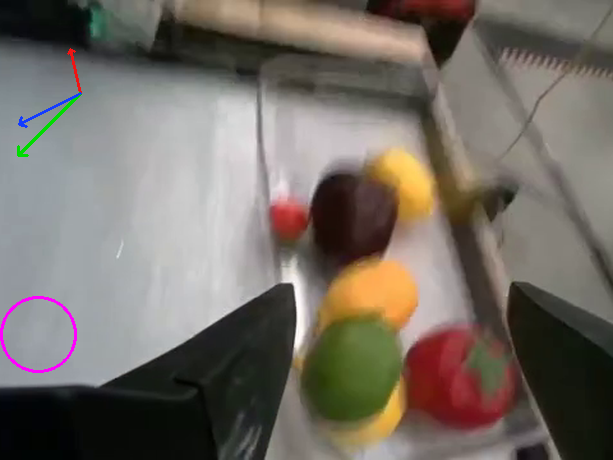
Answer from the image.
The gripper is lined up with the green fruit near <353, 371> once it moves 2 cm to the left and 9 cm down.
